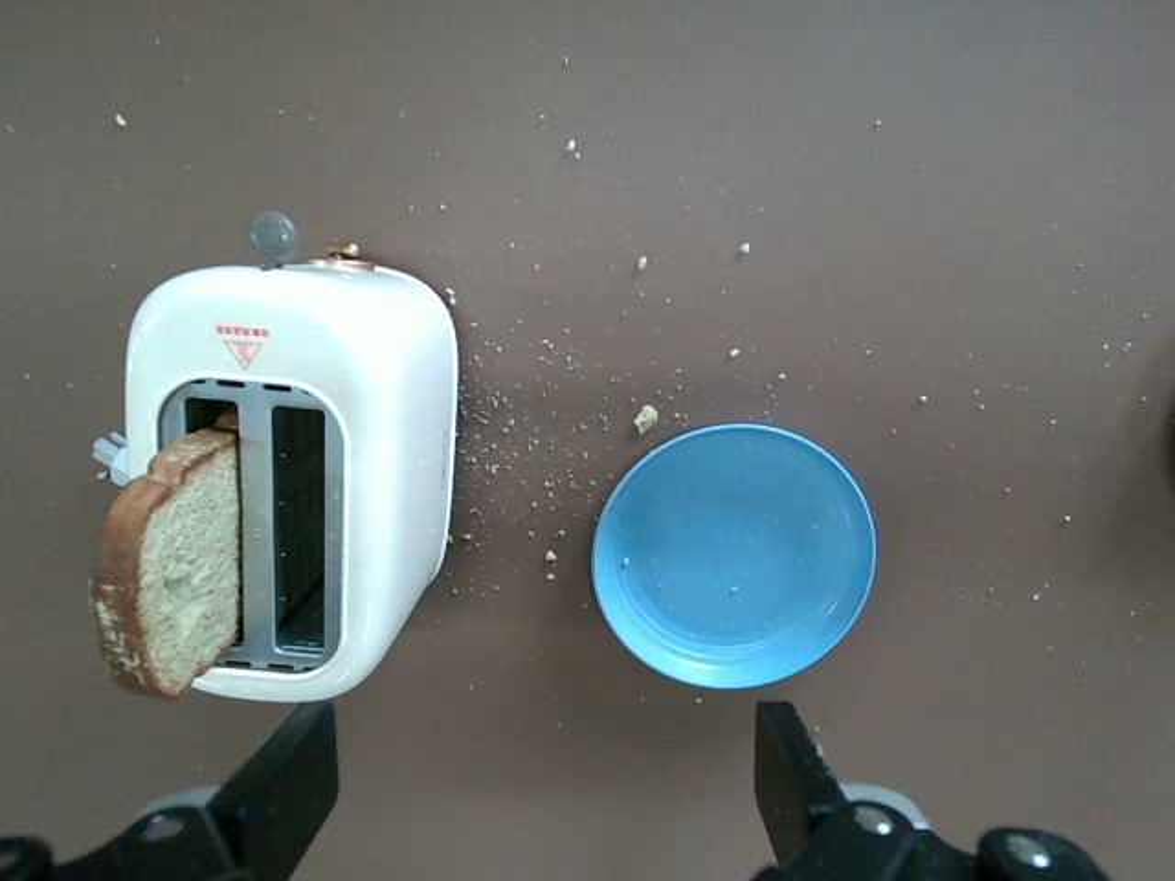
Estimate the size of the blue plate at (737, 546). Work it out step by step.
True size ≈ 19.6 cm
Opposite edges: (593, 556), (874, 556)
Size in pixels = 874 − 593 = 281 px
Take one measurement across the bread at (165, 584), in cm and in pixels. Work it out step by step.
True size ≈ 10.5 cm
Opposite edges: (165, 448), (165, 696)
Size in pixels = 696 − 448 = 248 px
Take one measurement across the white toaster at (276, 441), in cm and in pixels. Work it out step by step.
True size ≈ 21.6 cm
Opposite edges: (276, 267), (276, 700)
Size in pixels = 700 − 267 = 433 px
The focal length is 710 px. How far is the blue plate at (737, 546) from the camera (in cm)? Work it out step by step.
Distance = focal length × true size ÷ size in pixels = 710 × 19.6 ÷ 281 = 49.5 cm
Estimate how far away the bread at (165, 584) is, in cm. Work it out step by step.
Distance = focal length × true size ÷ size in pixels = 710 × 10.5 ÷ 248 = 30.1 cm
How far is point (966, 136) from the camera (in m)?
0.45
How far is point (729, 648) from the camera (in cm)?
52.7
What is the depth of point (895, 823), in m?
0.10
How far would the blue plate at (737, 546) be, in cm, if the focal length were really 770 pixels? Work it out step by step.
Distance = focal length × true size ÷ size in pixels = 770 × 19.6 ÷ 281 = 53.7 cm
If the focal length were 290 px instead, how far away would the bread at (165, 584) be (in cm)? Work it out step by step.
Distance = focal length × true size ÷ size in pixels = 290 × 10.5 ÷ 248 = 12.3 cm
